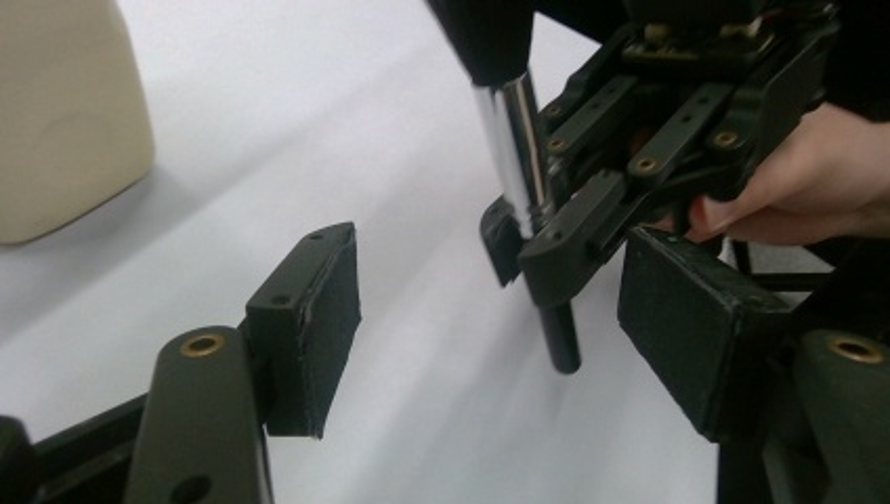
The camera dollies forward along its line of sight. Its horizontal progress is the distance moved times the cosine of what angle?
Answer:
50°
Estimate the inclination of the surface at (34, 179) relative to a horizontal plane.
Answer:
88°
